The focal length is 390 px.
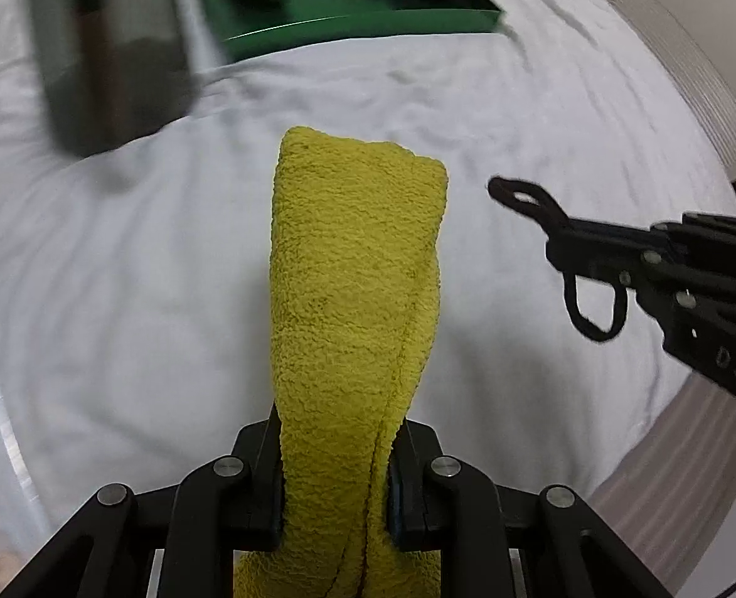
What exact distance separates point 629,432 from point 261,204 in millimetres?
322

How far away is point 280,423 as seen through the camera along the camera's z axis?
0.086 metres

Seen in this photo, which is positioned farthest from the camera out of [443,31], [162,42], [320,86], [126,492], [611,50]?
[611,50]

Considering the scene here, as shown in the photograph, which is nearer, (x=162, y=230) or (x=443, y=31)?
(x=162, y=230)

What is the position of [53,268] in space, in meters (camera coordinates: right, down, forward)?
(-0.190, -0.019, 0.178)

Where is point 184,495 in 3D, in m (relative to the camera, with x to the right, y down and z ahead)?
(-0.034, 0.038, 0.061)

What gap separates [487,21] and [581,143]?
0.518ft

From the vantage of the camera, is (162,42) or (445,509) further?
(162,42)

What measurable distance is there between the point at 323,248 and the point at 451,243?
16.7 cm

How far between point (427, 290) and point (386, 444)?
40mm

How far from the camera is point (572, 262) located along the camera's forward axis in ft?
0.446

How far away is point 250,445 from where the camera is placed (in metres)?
0.081

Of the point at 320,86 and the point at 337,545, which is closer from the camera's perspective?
the point at 337,545

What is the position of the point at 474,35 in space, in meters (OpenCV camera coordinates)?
(0.115, -0.267, 0.319)

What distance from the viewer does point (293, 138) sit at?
0.102m

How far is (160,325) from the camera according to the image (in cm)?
18.8

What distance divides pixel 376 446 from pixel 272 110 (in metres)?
0.237

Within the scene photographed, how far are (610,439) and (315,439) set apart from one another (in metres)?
0.270

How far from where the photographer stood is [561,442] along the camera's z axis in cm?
22.9

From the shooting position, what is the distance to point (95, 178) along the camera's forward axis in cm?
19.7

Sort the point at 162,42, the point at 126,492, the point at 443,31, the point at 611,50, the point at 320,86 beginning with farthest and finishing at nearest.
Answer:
the point at 611,50 > the point at 443,31 > the point at 320,86 > the point at 162,42 > the point at 126,492

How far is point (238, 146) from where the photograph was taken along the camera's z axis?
8.90 inches

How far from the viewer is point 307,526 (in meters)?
0.070
